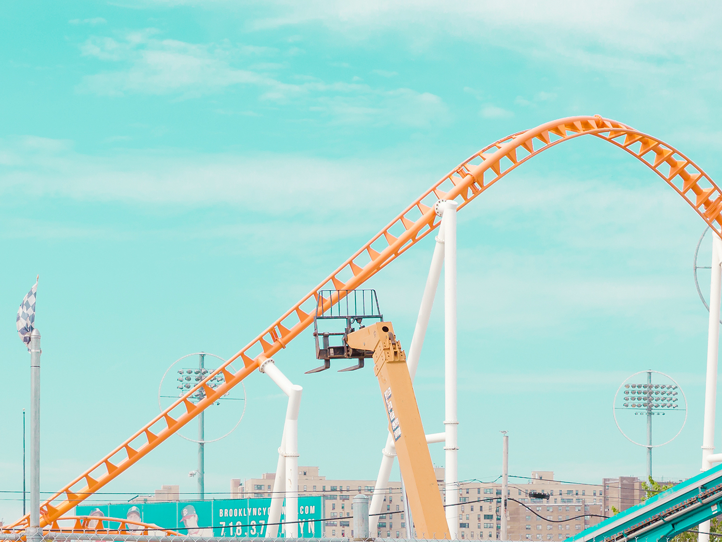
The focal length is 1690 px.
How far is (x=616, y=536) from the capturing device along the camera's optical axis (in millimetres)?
35270

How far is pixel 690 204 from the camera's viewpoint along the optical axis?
45400 mm

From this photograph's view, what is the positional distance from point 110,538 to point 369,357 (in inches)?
1115

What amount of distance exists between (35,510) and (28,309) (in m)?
34.5

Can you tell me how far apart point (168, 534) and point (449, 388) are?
27380 millimetres

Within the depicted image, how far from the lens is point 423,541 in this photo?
9.28m

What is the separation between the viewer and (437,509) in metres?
33.4

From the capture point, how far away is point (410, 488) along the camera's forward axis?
3348 centimetres

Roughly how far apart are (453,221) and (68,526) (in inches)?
522

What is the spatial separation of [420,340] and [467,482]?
1526 centimetres

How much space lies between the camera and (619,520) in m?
34.8

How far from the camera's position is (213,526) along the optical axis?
183 ft

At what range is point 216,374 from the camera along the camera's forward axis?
41845mm

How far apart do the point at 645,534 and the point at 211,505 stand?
2352cm

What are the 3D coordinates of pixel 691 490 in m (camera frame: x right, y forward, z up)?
(6.42, 33.62, -4.29)

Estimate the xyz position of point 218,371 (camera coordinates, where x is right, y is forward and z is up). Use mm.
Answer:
(-3504, 41701, -2470)

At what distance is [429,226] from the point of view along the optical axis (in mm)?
41654

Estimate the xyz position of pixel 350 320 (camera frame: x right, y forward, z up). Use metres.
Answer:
(-0.26, 40.68, -1.19)
